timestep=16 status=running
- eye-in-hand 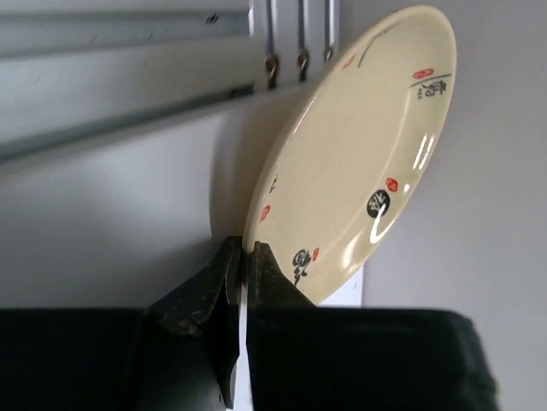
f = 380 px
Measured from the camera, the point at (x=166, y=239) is twelve centimetres away.
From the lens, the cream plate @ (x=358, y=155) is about twenty centimetres away.
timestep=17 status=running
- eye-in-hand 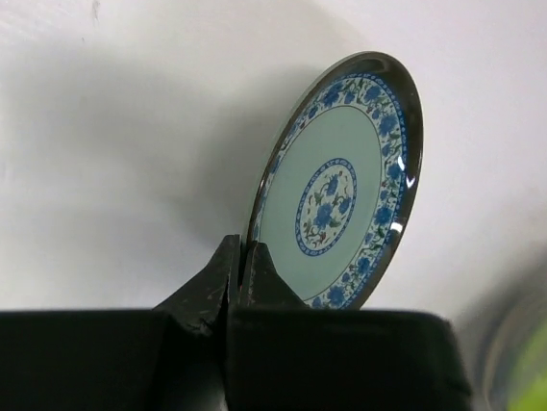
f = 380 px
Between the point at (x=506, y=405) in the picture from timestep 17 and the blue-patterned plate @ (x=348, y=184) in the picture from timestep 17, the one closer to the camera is the blue-patterned plate @ (x=348, y=184) in the picture from timestep 17.
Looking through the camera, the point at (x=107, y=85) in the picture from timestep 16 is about ten centimetres away.
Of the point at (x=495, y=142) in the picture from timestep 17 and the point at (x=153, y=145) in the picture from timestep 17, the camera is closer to the point at (x=153, y=145) in the picture from timestep 17.
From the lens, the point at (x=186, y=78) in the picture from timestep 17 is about twenty centimetres away.
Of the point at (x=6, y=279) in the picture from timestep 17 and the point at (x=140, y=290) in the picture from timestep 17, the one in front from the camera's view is the point at (x=6, y=279) in the picture from timestep 17.
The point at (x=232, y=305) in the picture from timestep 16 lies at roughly ten centimetres from the camera.
